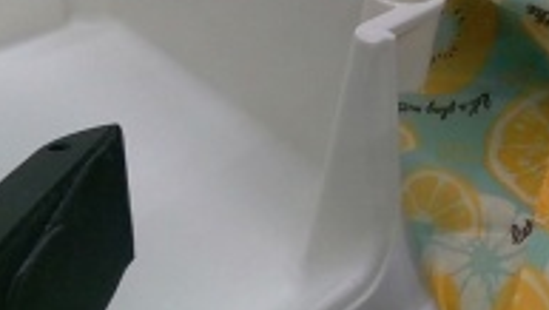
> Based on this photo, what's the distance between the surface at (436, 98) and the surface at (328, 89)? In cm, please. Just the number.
4.8
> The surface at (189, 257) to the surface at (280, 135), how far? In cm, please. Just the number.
5.5
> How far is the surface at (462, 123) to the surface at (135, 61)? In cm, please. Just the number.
13.7
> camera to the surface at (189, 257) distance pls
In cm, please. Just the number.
18.7
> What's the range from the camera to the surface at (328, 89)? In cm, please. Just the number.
18.6
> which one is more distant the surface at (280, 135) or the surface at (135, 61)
surface at (135, 61)
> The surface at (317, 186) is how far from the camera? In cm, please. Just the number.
20.8
